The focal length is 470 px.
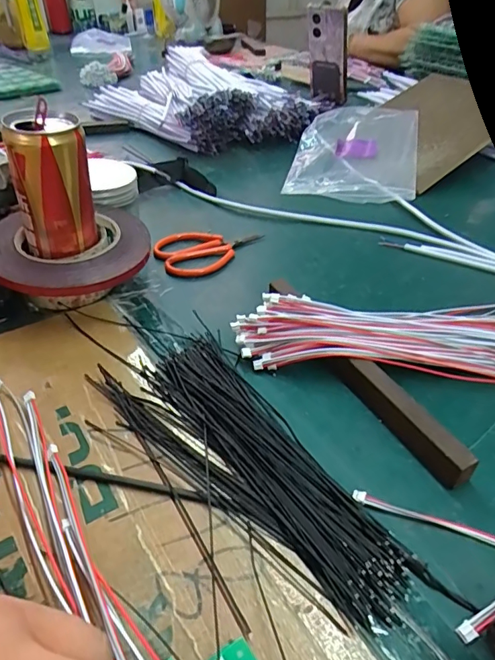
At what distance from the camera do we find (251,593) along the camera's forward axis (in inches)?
9.15

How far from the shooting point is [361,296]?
1.446ft

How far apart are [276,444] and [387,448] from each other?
7.6cm

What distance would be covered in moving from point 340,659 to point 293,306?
0.749 feet

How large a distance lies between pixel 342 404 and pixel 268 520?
0.105 m

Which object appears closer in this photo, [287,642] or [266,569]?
[287,642]

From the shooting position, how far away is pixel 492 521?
26.7 centimetres

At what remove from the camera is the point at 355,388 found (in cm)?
33.6

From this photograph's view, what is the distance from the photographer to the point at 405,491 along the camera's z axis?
282mm

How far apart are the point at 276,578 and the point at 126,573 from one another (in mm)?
76

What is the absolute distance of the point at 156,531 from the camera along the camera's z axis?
25.7 centimetres

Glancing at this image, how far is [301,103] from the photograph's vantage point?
0.774m

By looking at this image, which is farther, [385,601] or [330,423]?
[330,423]

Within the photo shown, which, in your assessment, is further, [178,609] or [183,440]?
[183,440]

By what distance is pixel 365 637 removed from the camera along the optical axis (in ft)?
0.713

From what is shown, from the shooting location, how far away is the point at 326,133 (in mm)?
719

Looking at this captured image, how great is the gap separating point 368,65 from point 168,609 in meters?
1.325

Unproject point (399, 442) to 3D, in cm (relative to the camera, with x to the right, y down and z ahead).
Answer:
(10.0, 7.4, 30.8)

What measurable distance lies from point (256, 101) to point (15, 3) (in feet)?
3.193

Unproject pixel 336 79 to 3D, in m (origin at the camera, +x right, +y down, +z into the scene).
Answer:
(0.170, -0.480, 0.904)

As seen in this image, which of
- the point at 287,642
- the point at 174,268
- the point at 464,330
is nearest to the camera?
the point at 287,642

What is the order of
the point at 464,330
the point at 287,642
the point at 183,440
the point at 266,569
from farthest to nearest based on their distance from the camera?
the point at 464,330
the point at 183,440
the point at 266,569
the point at 287,642

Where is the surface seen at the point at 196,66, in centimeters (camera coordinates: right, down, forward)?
(-9.2, -47.7, 85.3)
